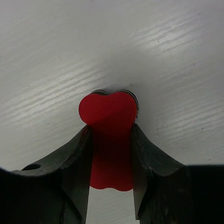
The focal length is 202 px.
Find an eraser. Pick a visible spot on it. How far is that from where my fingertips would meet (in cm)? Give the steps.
Where the fingertips would meet: at (112, 129), depth ≈ 14.9 cm
Eraser: at (109, 117), depth ≈ 13.3 cm
Forward = object depth − fingertip depth = 13.3 − 14.9 = -1.6 cm
Right of the fingertips ≈ -0.2 cm
Down from the fingertips ≈ -1.0 cm
Total distance = √(forward² + right² + down²) = √((-1.6)² + (-0.2)² + (-1.0)²) = 1.9 cm
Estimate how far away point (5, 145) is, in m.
0.165
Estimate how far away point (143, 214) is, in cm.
6.9
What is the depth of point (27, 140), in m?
0.162
